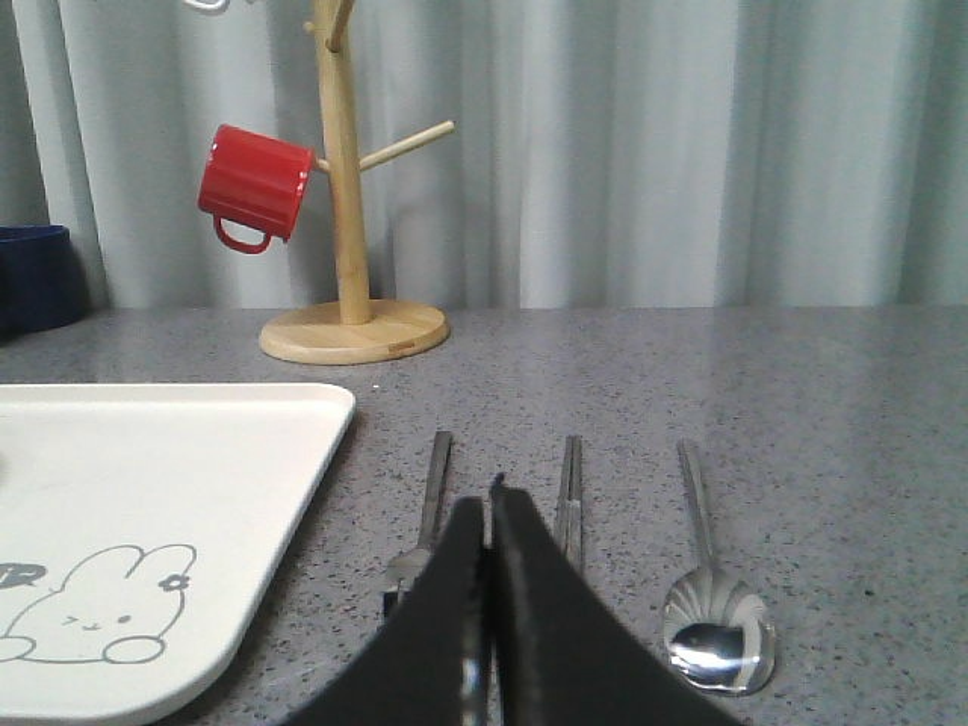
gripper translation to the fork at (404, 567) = left by 1 inch / down by 4 inches / forward by 6 inches
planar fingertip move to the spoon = right by 3 inches / down by 4 inches
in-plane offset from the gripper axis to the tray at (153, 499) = left by 6 inches / down by 5 inches
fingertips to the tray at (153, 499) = 11 inches
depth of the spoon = 10 inches
